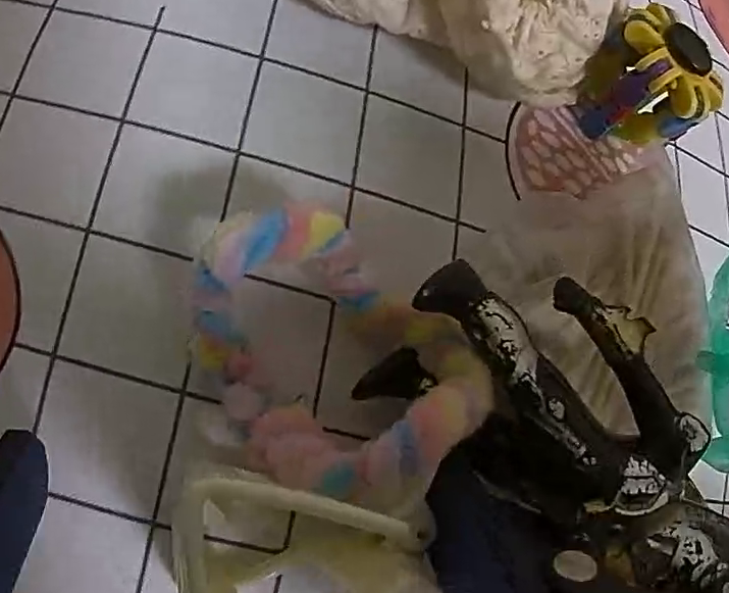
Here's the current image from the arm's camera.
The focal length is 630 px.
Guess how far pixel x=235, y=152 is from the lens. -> 144 mm
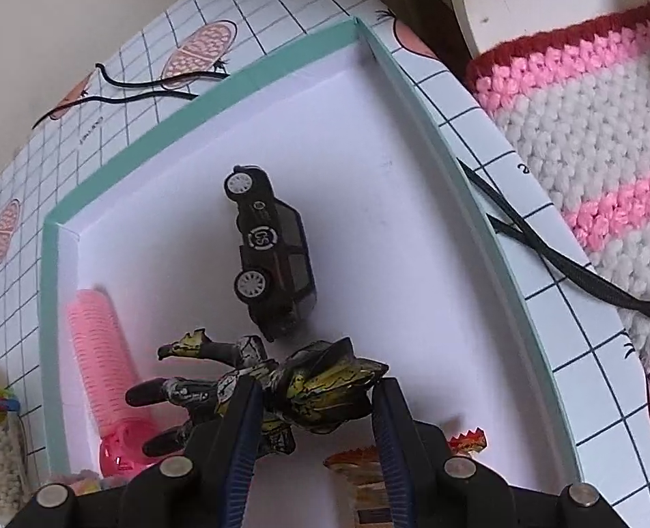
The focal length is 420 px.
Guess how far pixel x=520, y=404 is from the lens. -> 129 mm
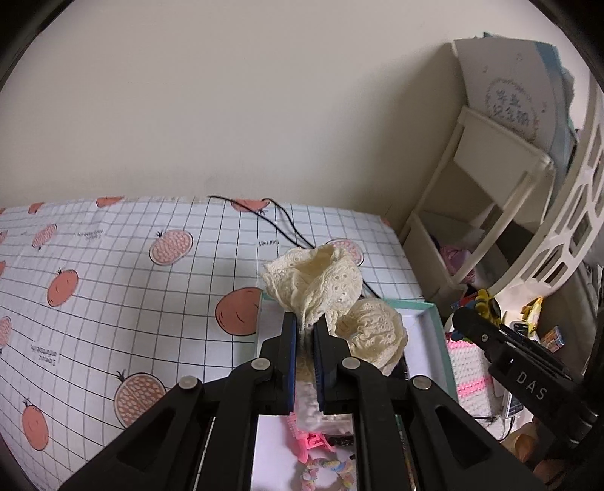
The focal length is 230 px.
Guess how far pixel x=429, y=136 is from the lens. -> 346 mm
